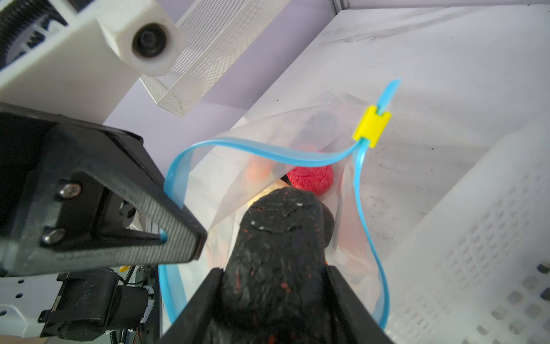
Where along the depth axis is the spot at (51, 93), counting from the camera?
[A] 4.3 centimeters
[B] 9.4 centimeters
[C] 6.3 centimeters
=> B
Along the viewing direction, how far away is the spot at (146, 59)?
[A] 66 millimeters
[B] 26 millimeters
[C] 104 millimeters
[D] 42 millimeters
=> C
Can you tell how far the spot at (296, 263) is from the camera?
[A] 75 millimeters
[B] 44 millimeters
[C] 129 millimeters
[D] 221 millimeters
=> A
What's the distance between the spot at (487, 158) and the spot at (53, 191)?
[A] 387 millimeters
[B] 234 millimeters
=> B
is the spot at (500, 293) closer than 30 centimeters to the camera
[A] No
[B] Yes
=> B
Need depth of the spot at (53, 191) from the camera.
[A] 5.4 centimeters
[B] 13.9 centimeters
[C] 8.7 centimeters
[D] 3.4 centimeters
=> C
